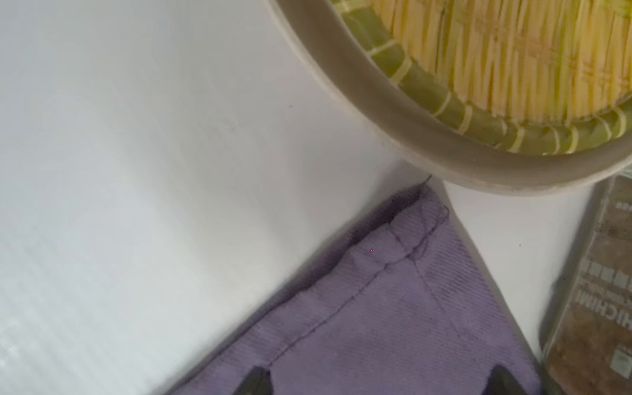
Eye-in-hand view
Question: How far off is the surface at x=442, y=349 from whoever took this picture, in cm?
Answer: 15.4 cm

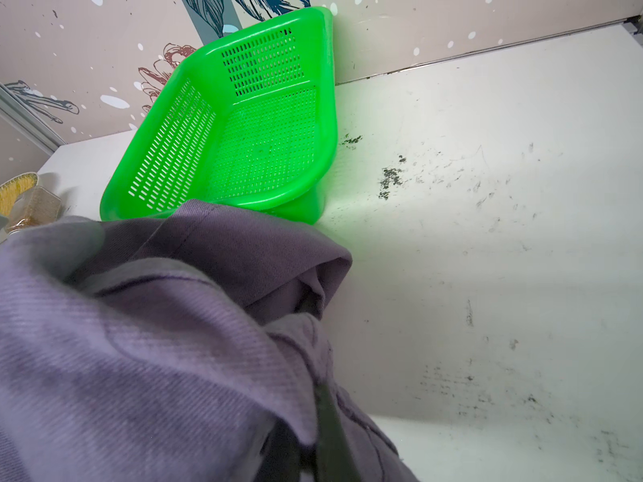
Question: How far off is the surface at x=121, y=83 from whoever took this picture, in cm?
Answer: 55.3 cm

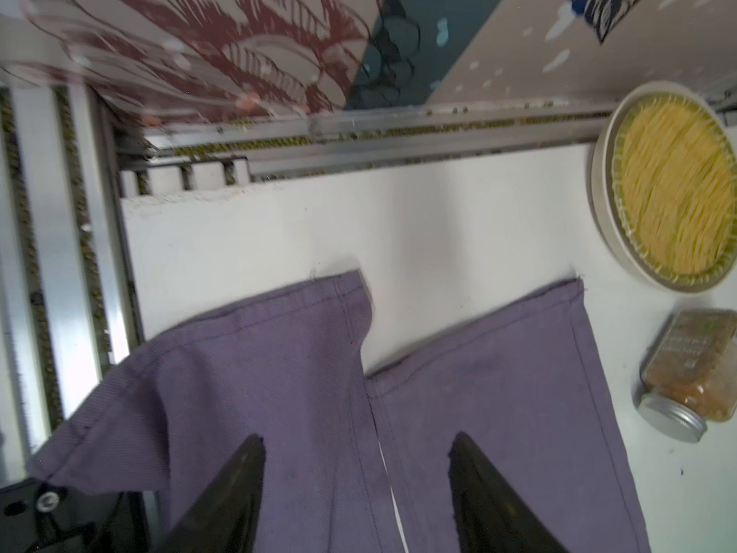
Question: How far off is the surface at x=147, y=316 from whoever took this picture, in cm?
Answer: 19.8 cm

